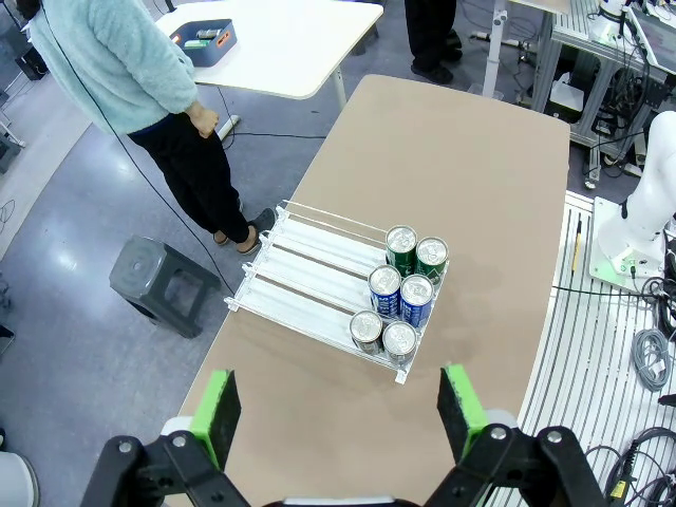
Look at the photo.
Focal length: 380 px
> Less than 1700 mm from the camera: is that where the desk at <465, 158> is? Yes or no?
yes
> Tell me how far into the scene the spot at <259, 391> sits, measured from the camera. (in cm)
67.6 cm
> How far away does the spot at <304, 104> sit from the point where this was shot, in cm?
230.1 cm
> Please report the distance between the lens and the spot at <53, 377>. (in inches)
65.8 in
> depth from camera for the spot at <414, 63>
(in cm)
220.3 cm
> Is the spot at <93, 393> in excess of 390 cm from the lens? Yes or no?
no
